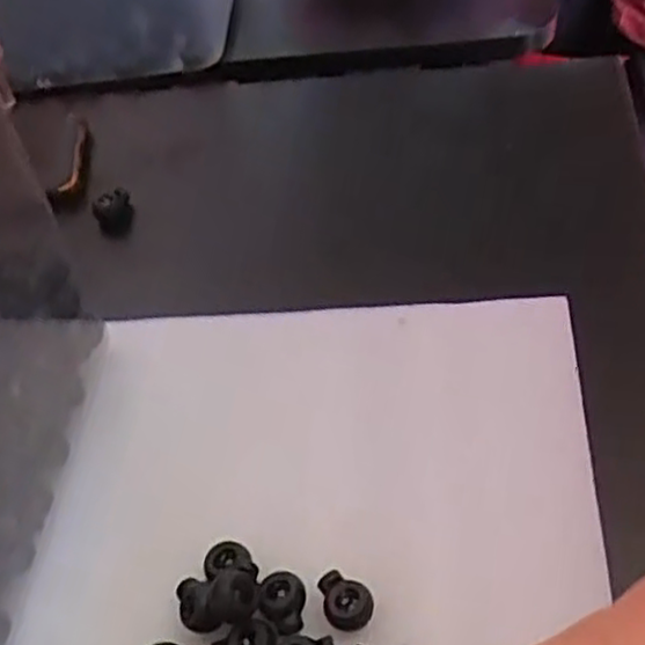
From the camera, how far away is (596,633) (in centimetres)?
21.1

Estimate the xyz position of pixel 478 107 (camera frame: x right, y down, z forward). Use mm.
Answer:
(108, -147, 554)

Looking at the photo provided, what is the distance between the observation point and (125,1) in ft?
1.993

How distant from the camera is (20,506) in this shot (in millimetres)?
343

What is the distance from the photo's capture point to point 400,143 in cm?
54.6

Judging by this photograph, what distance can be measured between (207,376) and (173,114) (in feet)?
0.881

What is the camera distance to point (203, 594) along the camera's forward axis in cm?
31.6

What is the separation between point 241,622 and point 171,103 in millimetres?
434

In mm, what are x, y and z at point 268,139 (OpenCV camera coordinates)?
(-38, -129, 578)

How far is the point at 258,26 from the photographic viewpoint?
764 millimetres

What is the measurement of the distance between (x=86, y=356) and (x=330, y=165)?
0.232 m

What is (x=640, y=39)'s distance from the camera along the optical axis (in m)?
1.166

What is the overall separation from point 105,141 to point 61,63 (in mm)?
106

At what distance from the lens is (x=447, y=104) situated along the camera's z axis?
563 millimetres

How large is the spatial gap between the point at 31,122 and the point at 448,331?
1.275ft

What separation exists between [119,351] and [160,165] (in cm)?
18.3

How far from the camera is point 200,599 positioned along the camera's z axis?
31.6 cm

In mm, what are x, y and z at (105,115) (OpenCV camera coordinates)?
(-161, -154, 617)
